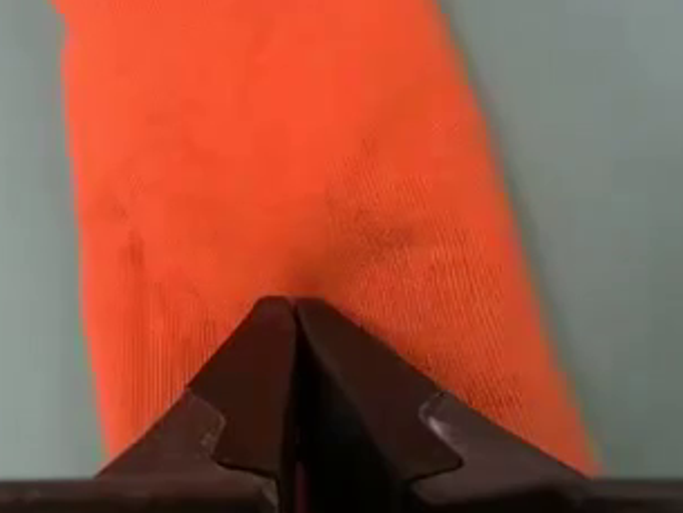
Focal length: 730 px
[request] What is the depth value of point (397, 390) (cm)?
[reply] 7.7
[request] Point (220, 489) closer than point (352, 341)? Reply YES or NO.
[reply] YES
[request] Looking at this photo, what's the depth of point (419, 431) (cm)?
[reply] 6.9
